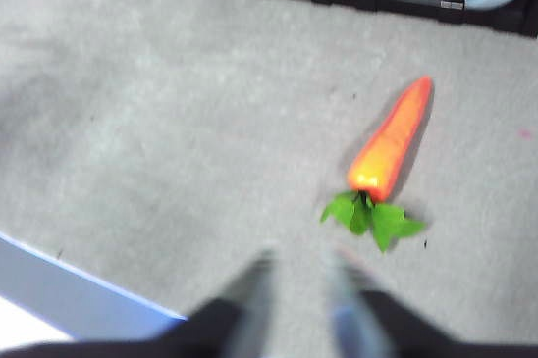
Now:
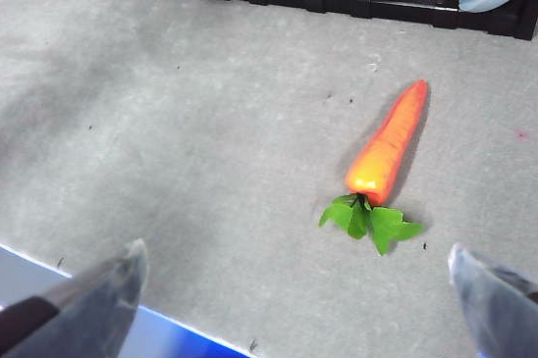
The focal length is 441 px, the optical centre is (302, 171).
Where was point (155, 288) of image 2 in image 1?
[155, 281]
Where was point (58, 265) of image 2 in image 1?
[58, 256]
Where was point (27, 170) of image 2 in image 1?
[29, 159]
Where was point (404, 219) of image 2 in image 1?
[406, 216]
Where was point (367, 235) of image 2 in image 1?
[368, 232]
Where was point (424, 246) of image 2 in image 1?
[425, 244]
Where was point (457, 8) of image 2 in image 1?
[463, 4]
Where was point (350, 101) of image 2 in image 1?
[354, 96]
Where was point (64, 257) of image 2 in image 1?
[64, 248]
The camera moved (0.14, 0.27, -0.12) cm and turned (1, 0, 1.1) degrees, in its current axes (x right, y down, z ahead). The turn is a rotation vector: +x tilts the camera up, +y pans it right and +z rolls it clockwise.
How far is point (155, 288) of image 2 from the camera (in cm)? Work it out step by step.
Match in image 1: (155, 281)
Lens distortion: small
Corrected for the turn = (155, 281) rotated by (-1, 0, -1.1) degrees = (157, 292)
Parallax in y = 292 - 288 = 4 px, too small to triangulate
Depth by eye: about 40.0 cm
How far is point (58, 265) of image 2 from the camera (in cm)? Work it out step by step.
Match in image 1: (58, 256)
Lens distortion: small
Corrected for the turn = (58, 256) rotated by (-1, 0, -1.1) degrees = (59, 269)
Parallax in y = 269 - 265 = 4 px, too small to triangulate
Depth by eye: about 43.2 cm
